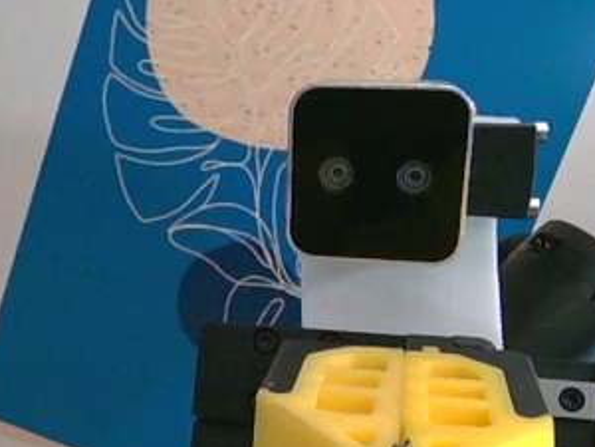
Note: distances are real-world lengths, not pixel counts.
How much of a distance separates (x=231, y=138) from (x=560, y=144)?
27.4 cm

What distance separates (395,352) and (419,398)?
3.1 cm

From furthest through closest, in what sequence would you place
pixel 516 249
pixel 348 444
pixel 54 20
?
1. pixel 54 20
2. pixel 516 249
3. pixel 348 444

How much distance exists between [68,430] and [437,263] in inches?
23.42

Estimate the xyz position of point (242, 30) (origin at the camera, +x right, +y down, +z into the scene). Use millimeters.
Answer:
(-47, -160, 664)

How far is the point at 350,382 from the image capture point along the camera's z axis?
149mm

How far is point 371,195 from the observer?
0.627 feet

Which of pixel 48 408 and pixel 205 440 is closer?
pixel 205 440

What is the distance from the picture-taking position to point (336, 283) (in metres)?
0.197

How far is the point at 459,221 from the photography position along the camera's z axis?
19.1cm

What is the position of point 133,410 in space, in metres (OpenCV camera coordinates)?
(-0.151, 0.172, 0.699)

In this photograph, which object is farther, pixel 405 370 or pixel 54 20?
pixel 54 20

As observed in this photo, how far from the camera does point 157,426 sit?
70.0cm

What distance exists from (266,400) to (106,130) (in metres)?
0.578

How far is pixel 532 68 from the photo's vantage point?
0.661 meters

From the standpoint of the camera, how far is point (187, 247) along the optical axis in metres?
0.683

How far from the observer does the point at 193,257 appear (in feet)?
2.243

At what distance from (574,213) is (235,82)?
0.305m

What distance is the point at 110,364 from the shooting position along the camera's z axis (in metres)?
0.695

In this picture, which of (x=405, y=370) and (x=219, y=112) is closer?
(x=405, y=370)

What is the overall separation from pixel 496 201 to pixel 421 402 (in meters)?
0.068

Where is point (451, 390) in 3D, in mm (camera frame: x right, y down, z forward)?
(29, 32, 148)

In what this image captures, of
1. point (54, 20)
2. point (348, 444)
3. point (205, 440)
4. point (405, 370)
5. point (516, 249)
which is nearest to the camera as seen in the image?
point (348, 444)
